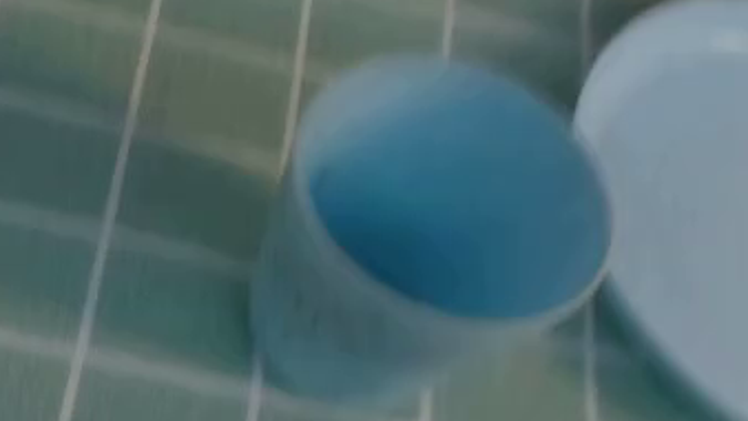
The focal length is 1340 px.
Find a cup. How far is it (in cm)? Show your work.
Position in the image: (434, 229)
Edge pixels: (251, 295), (573, 137)
Span in the image = sqrt((573 - 251)**2 + (295 - 137)**2) = 359 px
Real span ~ 9.5 cm
Distance from the camera = focal length * real span / span in the image = 1340 * 9.5 / 359 = 35.5 cm
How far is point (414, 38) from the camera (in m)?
0.47
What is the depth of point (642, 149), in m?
0.46
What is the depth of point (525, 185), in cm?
34.9
